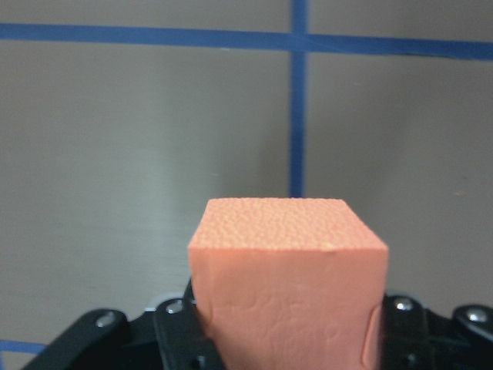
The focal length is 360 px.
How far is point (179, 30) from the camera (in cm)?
21.5
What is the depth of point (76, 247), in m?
0.26
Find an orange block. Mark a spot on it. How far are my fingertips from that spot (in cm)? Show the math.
Where the fingertips would meet: pixel (278, 271), depth ≈ 15.9 cm
Orange block: pixel (290, 271), depth ≈ 10.2 cm
Ahead = object depth − fingertip depth = 10.2 − 15.9 = -5.7 cm
Right of the fingertips ≈ -0.1 cm
Down from the fingertips ≈ -1.4 cm
Straight-line distance = √(ahead² + right² + down²) = √((-5.7)² + (-0.1)² + (-1.4)²) = 5.9 cm
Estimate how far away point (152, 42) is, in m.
0.22
